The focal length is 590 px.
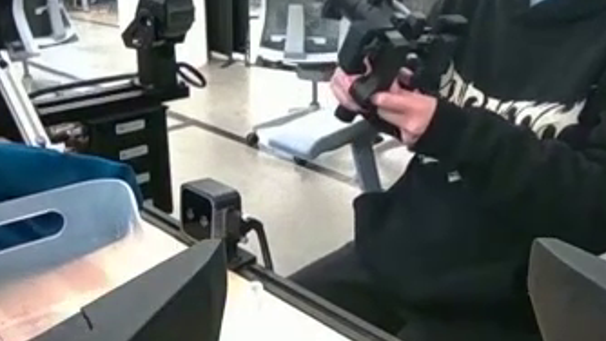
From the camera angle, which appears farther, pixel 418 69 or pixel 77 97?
pixel 77 97

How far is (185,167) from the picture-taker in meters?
3.031

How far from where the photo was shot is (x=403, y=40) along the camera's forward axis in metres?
0.559

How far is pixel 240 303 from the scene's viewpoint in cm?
40.6

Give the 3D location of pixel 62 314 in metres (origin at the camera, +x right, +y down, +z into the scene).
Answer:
(-0.160, 0.096, 0.398)

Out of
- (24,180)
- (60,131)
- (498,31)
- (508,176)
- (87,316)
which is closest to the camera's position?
(87,316)

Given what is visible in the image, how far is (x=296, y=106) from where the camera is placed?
12.074 feet

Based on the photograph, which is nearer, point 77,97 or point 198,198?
point 198,198

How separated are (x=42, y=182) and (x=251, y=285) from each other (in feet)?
0.620

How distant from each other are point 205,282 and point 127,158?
2.775 ft

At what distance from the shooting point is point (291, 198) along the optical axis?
2716mm

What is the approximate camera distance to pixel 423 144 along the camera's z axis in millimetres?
569

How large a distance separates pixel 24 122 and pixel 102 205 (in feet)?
1.007

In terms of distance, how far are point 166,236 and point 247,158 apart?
2.695 m

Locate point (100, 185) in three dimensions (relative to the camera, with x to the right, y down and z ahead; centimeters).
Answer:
(-16.0, 1.2, 47.3)

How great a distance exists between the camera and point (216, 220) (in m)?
0.459

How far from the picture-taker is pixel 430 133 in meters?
0.564
